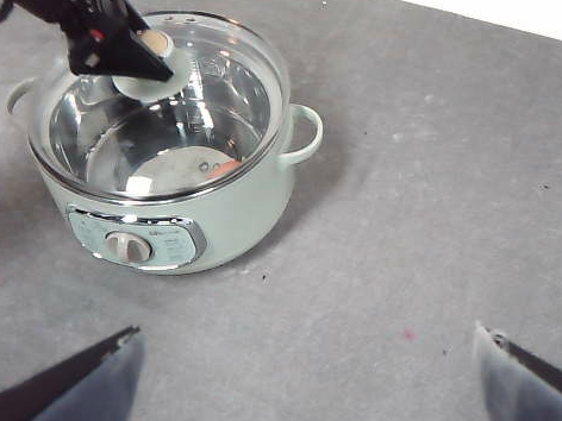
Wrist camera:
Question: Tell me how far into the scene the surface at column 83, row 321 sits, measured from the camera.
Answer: 53.6 centimeters.

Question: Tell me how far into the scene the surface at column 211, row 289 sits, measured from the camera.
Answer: 55.1 centimeters.

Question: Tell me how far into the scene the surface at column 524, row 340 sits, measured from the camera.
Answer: 50.3 centimeters.

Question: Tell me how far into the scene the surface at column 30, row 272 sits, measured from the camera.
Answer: 57.0 centimeters.

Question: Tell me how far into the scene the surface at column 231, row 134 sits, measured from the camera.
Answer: 61.1 centimeters.

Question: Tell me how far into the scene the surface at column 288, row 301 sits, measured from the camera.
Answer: 53.9 centimeters.

